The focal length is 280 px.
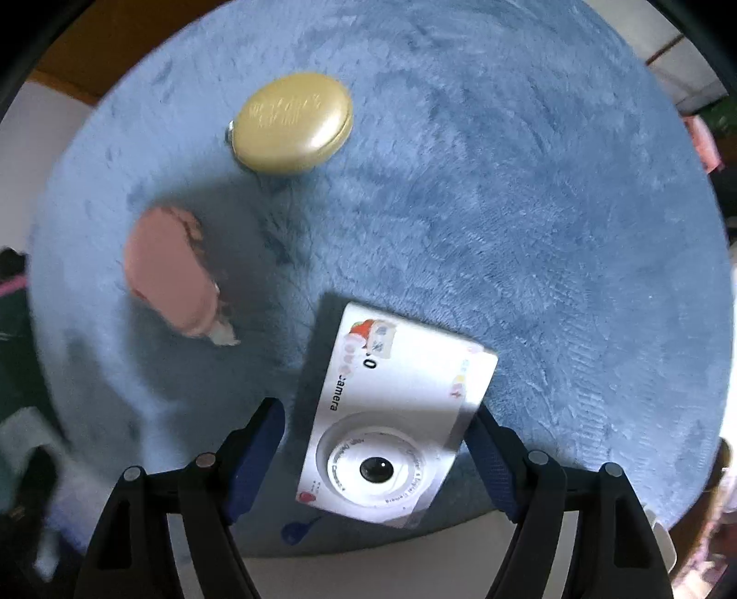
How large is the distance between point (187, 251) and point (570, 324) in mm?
158

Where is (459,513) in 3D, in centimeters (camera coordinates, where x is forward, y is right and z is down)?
(11.4, 4.3, 9.4)

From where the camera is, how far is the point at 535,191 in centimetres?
9.3

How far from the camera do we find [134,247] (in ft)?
0.286

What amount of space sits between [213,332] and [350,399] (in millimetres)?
57

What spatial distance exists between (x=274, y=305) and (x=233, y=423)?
0.193ft

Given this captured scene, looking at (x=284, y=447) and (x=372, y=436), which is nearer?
(x=372, y=436)

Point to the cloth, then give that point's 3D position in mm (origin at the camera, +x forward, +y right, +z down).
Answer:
(507, 208), at (95, 53, -46)

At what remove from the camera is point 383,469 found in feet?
0.299

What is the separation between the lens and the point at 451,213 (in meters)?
0.097

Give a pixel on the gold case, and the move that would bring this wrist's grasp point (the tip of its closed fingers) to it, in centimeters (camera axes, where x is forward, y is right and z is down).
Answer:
(295, 122), offset (-4.8, -2.9, -11.0)

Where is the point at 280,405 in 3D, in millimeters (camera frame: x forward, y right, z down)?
(106, -37, 32)

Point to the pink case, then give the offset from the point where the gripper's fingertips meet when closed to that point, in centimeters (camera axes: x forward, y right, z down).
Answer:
[171, 272], offset (-3.8, -8.1, -5.8)

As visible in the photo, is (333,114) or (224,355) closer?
(333,114)

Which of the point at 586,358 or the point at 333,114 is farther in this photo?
the point at 586,358

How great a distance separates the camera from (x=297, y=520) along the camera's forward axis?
0.391 ft

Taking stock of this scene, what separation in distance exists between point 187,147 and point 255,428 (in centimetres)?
13.4

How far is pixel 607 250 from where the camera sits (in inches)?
3.70

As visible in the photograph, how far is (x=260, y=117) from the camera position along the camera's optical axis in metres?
0.080

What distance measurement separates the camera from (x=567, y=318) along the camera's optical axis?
9.9cm

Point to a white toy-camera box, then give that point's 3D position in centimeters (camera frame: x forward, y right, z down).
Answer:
[392, 415], at (9.4, 0.7, 3.1)
